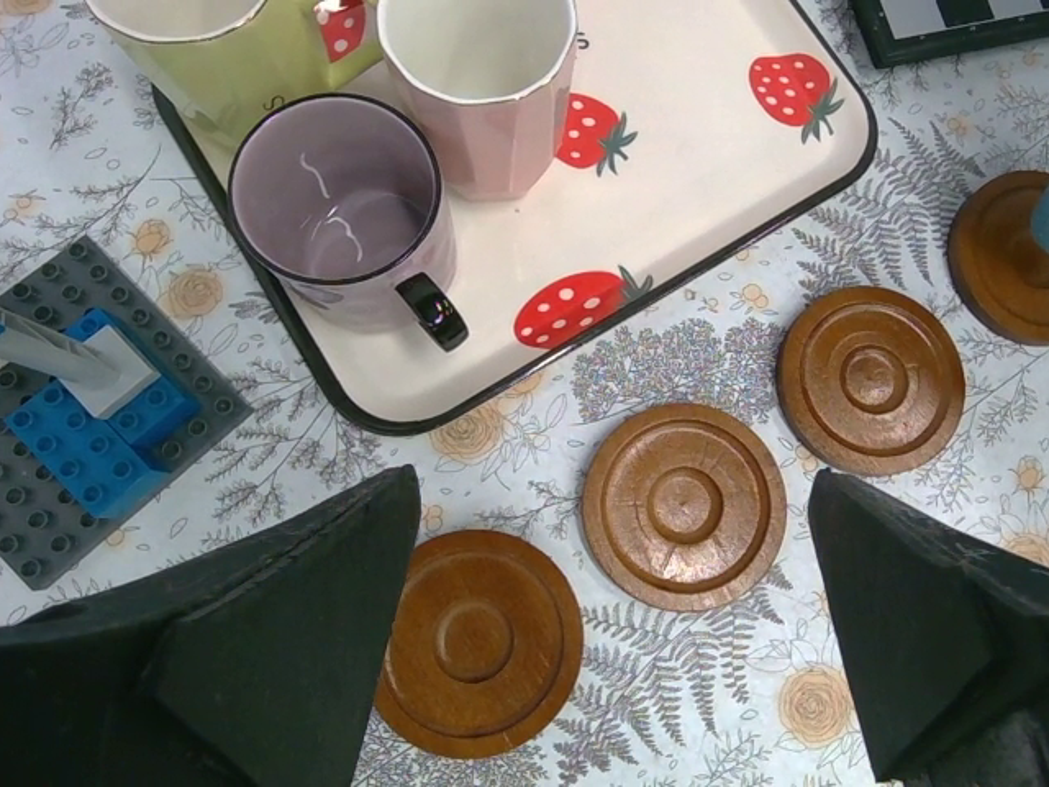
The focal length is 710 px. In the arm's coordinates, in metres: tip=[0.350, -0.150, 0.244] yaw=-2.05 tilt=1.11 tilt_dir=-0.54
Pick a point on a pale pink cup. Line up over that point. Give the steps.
Pale pink cup: pixel (482, 53)
Going straight down, the gripper lands at: (567, 535)
Gap right in the picture ≈ -0.050 m
Gap up in the picture ≈ 0.231 m
Picture right, in the arm's axes = (cos(yaw), sin(yaw)) = (cos(-2.05), sin(-2.05)) = (-0.461, -0.887)
Picture up, in the arm's axes = (-sin(yaw), cos(yaw)) = (0.887, -0.461)
Move = gap right × picture right + gap up × picture up = -0.050 × (-0.461, -0.887) + 0.231 × (0.887, -0.461) = (0.228, -0.062) m
Target = tip + move = (0.350, -0.150) + (0.228, -0.062) = (0.578, -0.212) m
Length of the move = √(0.228² + (-0.062)²) = 0.236 m
Lined up before the move (within 0.02 m)? 0.236 ≥ 0.02, so no
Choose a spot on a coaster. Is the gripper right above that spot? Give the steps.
Coaster: pixel (684, 509)
Going straight down, the gripper lands at: (567, 535)
Gap right in the picture ≈ 0.062 m
Gap up in the picture ≈ 0.014 m
Picture right, in the arm's axes = (cos(yaw), sin(yaw)) = (cos(-2.05), sin(-2.05)) = (-0.461, -0.887)
Picture up, in the arm's axes = (-sin(yaw), cos(yaw)) = (0.887, -0.461)
Move = gap right × picture right + gap up × picture up = 0.062 × (-0.461, -0.887) + 0.014 × (0.887, -0.461) = (-0.016, -0.061) m
Target = tip + move = (0.350, -0.150) + (-0.016, -0.061) = (0.334, -0.211) m
Length of the move = √((-0.016)² + (-0.061)²) = 0.063 m
Lined up (within 0.02 m)? 0.063 ≥ 0.02, so no
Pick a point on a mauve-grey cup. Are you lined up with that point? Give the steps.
Mauve-grey cup: pixel (341, 213)
Going straight down, the gripper lands at: (567, 535)
Gap right in the picture ≈ -0.127 m
Gap up in the picture ≈ 0.169 m
Picture right, in the arm's axes = (cos(yaw), sin(yaw)) = (cos(-2.05), sin(-2.05)) = (-0.461, -0.887)
Picture up, in the arm's axes = (-sin(yaw), cos(yaw)) = (0.887, -0.461)
Move = gap right × picture right + gap up × picture up = -0.127 × (-0.461, -0.887) + 0.169 × (0.887, -0.461) = (0.208, 0.035) m
Target = tip + move = (0.350, -0.150) + (0.208, 0.035) = (0.558, -0.115) m
Length of the move = √(0.208² + 0.035²) = 0.211 m
Lined up (within 0.02 m)? 0.211 ≥ 0.02, so no
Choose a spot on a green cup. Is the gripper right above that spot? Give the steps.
Green cup: pixel (235, 56)
Going straight down, the gripper lands at: (567, 535)
Gap right in the picture ≈ -0.147 m
Gap up in the picture ≈ 0.190 m
Picture right, in the arm's axes = (cos(yaw), sin(yaw)) = (cos(-2.05), sin(-2.05)) = (-0.461, -0.887)
Picture up, in the arm's axes = (-sin(yaw), cos(yaw)) = (0.887, -0.461)
Move = gap right × picture right + gap up × picture up = -0.147 × (-0.461, -0.887) + 0.190 × (0.887, -0.461) = (0.236, 0.043) m
Target = tip + move = (0.350, -0.150) + (0.236, 0.043) = (0.586, -0.107) m
Length of the move = √(0.236² + 0.043²) = 0.240 m
Lined up (within 0.02 m)? 0.240 ≥ 0.02, so no
